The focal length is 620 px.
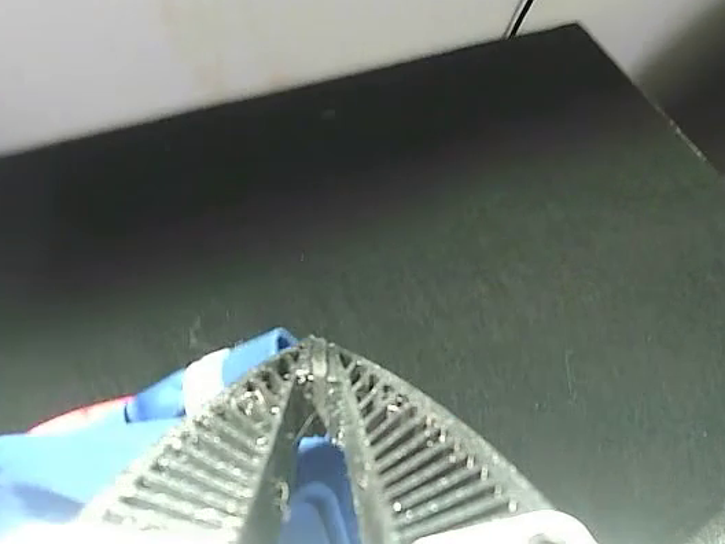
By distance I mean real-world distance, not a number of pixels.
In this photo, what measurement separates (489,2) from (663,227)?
0.546ft

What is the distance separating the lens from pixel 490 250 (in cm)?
32.1

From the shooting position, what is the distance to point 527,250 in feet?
1.063

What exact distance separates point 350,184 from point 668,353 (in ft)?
0.583

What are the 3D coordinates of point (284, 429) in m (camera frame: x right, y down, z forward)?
(-0.013, 0.026, 0.105)

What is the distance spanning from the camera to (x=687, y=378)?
11.90 inches

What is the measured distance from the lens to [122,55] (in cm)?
30.8

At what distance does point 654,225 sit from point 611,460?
0.133 metres

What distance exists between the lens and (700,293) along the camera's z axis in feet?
1.065

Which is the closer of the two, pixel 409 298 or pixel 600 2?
pixel 409 298

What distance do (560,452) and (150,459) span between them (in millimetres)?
226

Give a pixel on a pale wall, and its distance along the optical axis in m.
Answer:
(192, 26), 0.309 m

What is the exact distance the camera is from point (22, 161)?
1.039ft

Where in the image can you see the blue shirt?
(2, 489)

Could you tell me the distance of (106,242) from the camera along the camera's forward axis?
0.990 feet

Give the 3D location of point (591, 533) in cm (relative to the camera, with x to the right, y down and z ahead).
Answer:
(9.5, 10.8, 26.5)

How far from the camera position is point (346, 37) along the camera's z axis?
354mm

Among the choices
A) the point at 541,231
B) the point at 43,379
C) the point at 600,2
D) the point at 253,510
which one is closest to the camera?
the point at 253,510

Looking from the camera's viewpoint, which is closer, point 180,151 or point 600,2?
point 180,151
